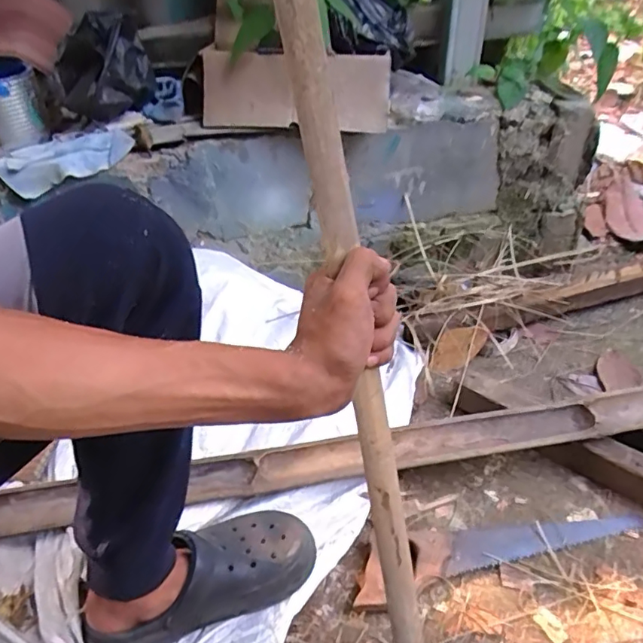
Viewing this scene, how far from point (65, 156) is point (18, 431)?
0.69 meters

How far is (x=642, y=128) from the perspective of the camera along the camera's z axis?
1.72m

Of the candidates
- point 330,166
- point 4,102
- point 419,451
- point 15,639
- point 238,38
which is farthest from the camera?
point 238,38

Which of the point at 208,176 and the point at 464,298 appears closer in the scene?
the point at 208,176

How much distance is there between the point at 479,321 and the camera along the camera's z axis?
1027mm

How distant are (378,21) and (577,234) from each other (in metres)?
0.66

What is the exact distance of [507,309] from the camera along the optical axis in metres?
1.04

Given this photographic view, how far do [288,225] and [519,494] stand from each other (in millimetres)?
642

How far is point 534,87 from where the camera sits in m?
1.10

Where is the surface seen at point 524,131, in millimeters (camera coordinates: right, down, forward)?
(411, -384, 1071)

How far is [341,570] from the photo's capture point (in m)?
0.70

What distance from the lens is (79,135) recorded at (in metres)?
0.93

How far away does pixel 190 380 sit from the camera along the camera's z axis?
13.35 inches

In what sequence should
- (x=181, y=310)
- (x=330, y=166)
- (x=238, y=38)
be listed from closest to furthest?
(x=330, y=166) → (x=181, y=310) → (x=238, y=38)

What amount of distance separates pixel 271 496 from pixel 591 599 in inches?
17.31

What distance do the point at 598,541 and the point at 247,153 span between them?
827 mm

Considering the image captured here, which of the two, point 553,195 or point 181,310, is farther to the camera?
point 553,195

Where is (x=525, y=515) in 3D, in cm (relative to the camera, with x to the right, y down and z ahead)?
(29.7, 28.3, 75.7)

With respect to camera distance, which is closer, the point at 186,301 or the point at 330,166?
the point at 330,166

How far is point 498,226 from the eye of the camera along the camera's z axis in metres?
1.14

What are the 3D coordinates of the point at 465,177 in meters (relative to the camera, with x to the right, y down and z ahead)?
(0.307, -0.306, 1.123)

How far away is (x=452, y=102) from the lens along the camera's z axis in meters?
1.07

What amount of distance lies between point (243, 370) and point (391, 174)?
0.83 metres
